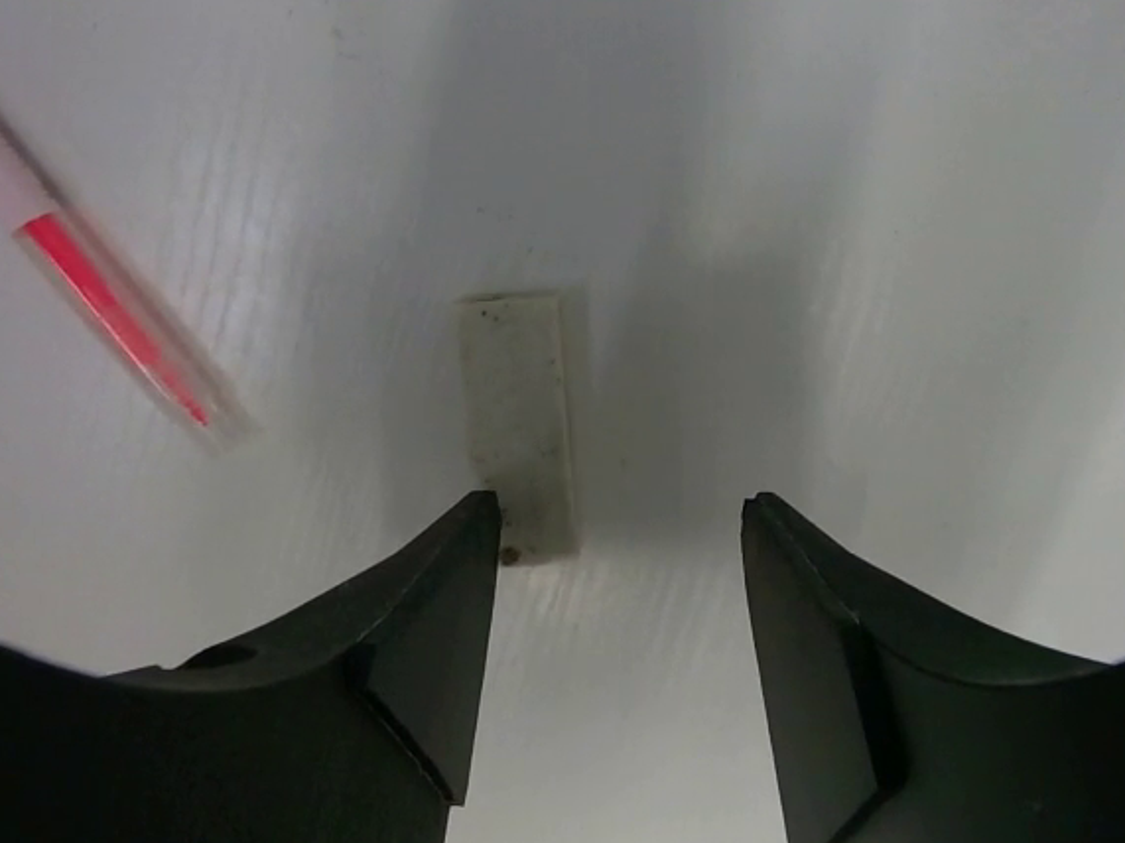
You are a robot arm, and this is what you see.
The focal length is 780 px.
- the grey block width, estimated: 20 mm
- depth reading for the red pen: 146 mm
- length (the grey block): 54 mm
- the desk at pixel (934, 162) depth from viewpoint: 152 mm
